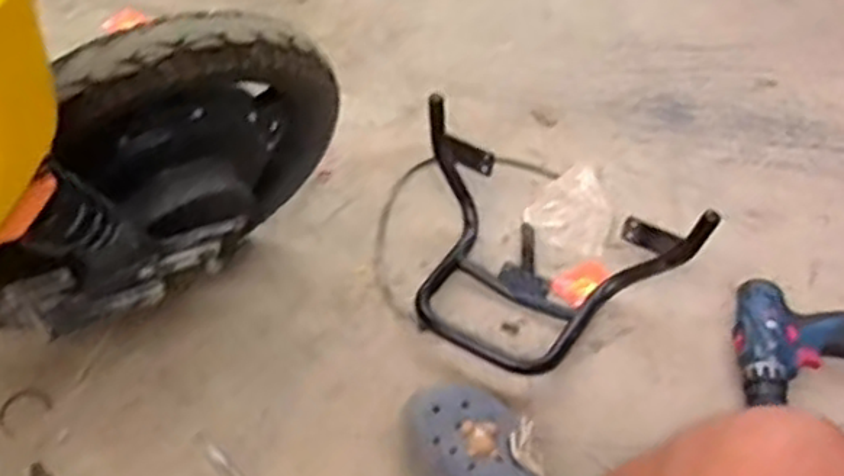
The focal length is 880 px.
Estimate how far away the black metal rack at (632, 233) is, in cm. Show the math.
Opposite edges: (429, 102), (719, 224)
Real size ≈ 34.3 cm
Size in pixels = √((719 − 429)² + (224 − 102)²) = 315 px
Distance = focal length × real size / size in pixels = 880 × 34.3 / 315 = 95.8 cm
